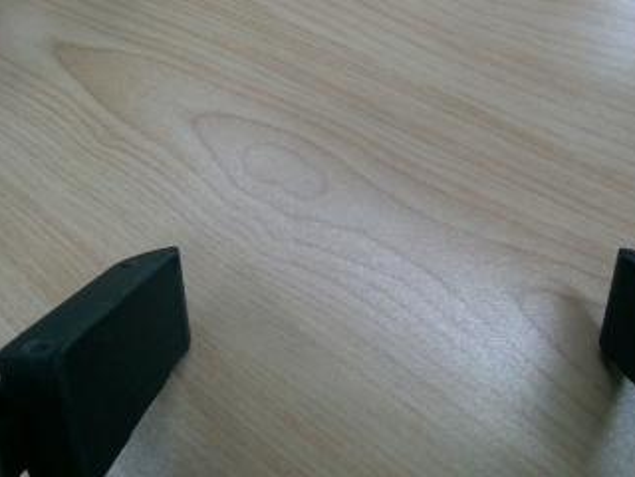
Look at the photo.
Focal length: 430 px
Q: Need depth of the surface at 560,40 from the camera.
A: 12.6 centimetres
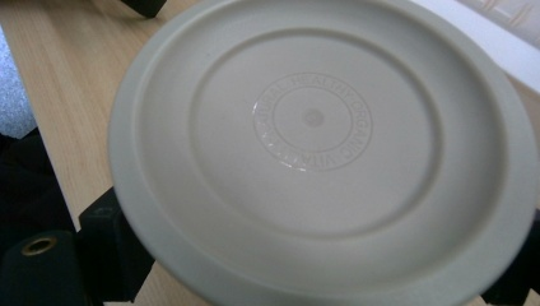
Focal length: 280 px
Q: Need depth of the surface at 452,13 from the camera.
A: 23.5 centimetres
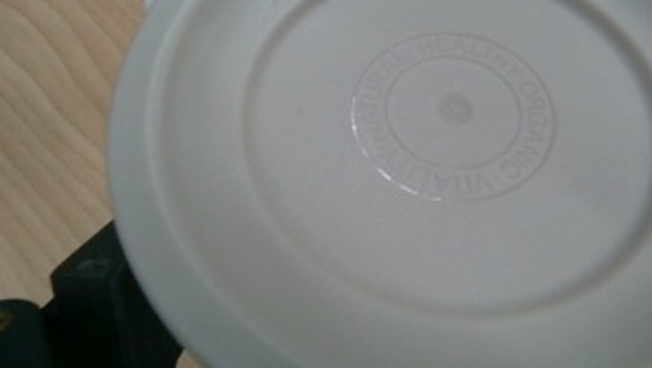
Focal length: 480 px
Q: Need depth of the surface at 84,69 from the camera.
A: 24.9 centimetres
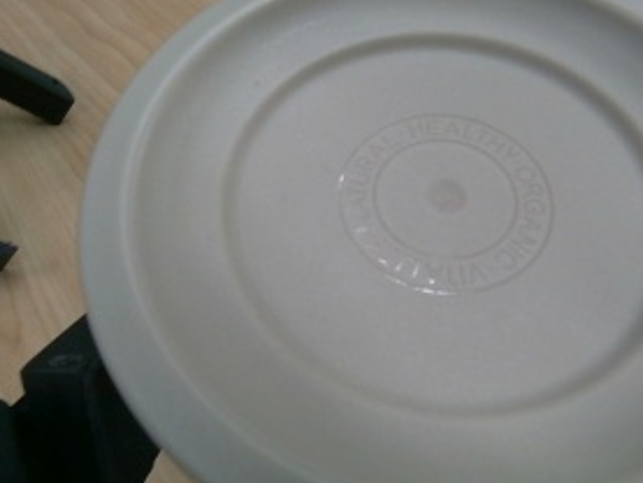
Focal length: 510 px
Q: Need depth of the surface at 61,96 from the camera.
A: 26.8 centimetres
